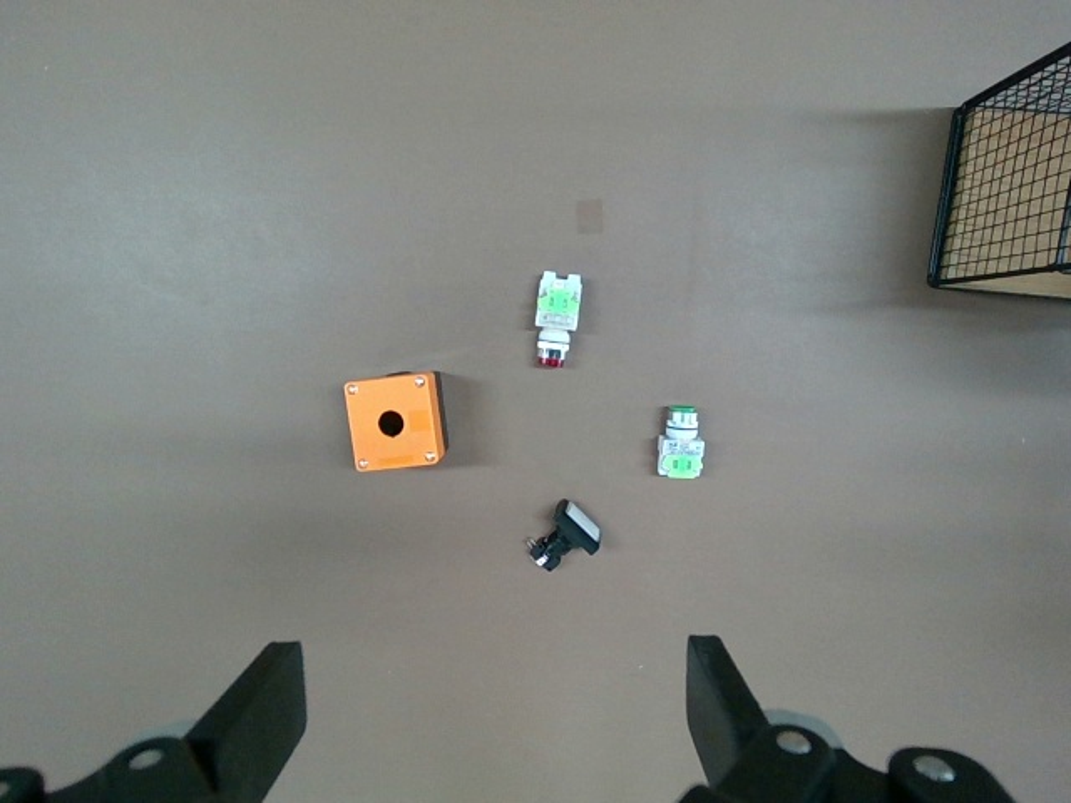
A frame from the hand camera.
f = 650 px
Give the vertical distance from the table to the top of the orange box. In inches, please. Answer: Its top is 2.5 inches up.
